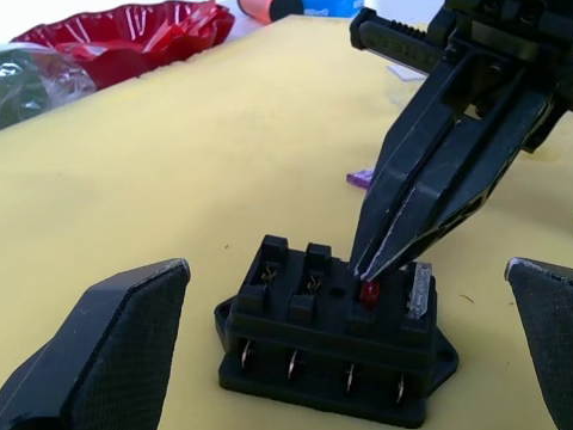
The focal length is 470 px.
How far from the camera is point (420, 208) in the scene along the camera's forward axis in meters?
0.14

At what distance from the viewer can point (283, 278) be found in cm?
15.1

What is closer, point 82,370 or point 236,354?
point 82,370

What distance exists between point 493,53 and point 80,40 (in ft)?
1.84

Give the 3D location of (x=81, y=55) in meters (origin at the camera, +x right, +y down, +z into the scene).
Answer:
(-0.193, -0.151, 0.454)

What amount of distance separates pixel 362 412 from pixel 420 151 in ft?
0.26

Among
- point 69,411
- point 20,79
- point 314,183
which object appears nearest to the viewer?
point 69,411

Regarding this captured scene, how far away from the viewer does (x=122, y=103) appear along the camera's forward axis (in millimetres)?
410

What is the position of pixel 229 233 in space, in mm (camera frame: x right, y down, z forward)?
(-27, 8, 225)

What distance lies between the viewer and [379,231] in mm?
143

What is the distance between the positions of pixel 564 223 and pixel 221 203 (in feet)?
0.54

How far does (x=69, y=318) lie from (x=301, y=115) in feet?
0.93

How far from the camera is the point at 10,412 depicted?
2.20 inches

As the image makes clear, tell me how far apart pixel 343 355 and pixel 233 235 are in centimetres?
10.2

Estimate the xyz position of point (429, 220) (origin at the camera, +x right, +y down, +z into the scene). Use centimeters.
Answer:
(4.2, 0.1, 13.5)

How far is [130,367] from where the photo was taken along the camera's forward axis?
71 mm

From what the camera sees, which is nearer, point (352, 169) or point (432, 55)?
point (432, 55)

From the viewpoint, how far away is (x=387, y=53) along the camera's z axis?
0.18 meters

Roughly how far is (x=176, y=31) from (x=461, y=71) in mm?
408

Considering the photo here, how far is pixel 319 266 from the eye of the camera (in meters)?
0.15

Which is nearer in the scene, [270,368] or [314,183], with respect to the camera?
[270,368]

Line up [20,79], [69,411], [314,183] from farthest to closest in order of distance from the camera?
[20,79] → [314,183] → [69,411]

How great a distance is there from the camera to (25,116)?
15.56 inches
